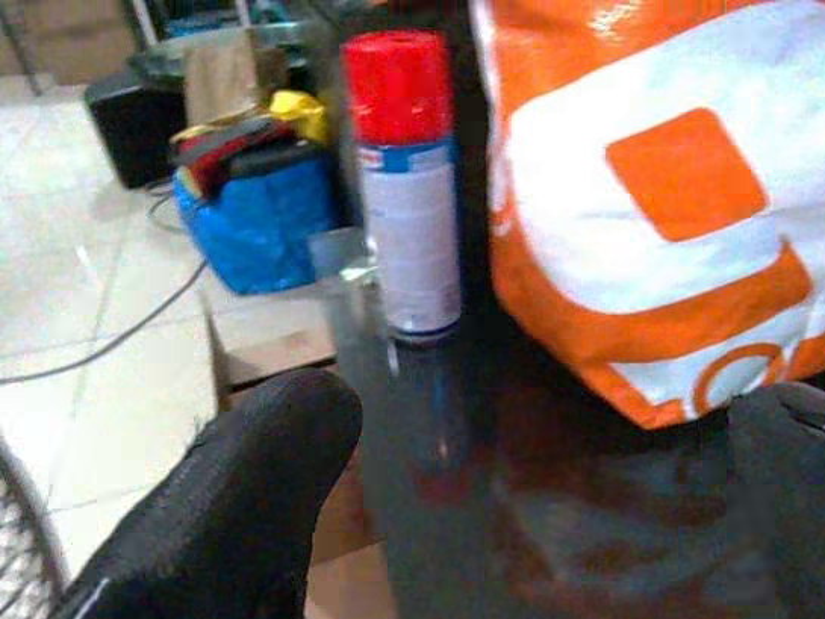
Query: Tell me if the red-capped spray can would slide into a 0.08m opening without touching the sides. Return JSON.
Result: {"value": true}
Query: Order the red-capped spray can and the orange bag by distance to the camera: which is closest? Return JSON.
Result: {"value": "orange bag"}
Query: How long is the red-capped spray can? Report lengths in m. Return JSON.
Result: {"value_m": 0.201}
